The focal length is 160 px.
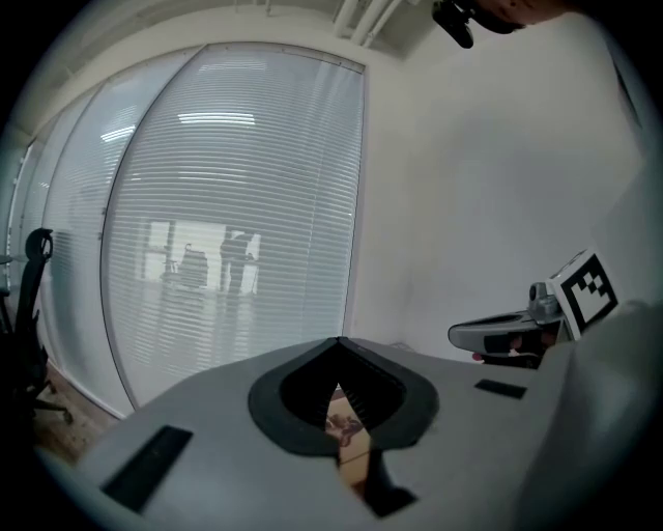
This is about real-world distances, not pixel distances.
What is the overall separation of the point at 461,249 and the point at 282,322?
65.1cm

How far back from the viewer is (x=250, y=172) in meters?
0.448

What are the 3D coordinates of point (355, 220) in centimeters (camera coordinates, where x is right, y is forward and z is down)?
(8.3, 55.8, -16.0)

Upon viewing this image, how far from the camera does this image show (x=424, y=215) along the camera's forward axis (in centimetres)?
59.3

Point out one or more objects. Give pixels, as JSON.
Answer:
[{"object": "book", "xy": [345, 424]}]

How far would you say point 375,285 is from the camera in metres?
0.580

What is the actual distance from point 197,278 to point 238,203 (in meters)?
0.280

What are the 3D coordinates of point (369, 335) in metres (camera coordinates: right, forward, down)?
(0.143, 0.579, 0.285)

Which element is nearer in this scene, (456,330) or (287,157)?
(456,330)

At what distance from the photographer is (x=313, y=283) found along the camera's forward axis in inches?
20.85

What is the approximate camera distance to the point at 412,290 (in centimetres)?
62.7

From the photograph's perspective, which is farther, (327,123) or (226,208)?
(327,123)

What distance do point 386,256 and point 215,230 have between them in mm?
616

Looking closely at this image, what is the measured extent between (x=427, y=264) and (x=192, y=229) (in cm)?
85.8

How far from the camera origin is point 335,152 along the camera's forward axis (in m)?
0.532

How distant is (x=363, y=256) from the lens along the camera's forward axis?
563 millimetres

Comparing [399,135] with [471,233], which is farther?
[399,135]

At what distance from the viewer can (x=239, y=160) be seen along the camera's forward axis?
1.421ft
